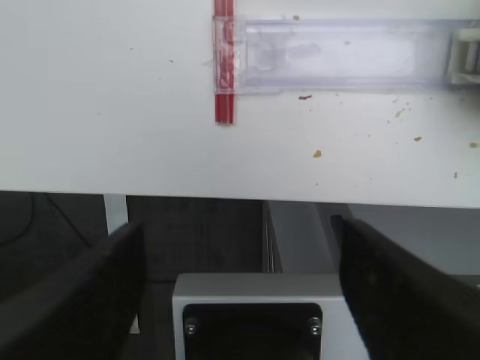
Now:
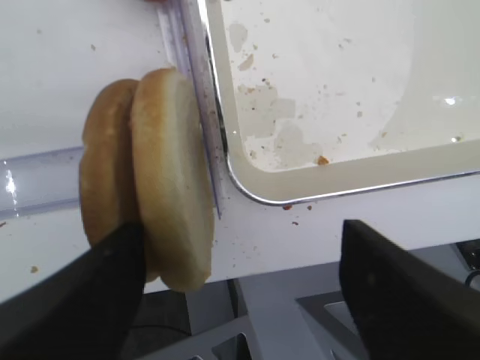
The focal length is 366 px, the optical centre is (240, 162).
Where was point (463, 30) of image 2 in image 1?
out of view
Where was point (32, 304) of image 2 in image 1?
on the gripper
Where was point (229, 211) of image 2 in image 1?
out of view
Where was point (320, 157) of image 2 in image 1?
out of view
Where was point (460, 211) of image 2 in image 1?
out of view
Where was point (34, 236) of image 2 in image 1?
[334, 117]
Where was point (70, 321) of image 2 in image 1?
on the gripper
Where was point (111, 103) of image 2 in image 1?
out of view
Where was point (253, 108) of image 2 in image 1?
out of view
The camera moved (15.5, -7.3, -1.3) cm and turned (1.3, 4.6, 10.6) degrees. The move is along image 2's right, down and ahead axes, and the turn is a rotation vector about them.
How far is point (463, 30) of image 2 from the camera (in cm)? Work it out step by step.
Match in image 1: out of view, so can't triangulate
Depth ≈ 20.2 cm
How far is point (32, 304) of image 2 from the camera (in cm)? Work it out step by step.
Match in image 1: it moves with the camera, so can't triangulate
Depth ≈ 7.2 cm
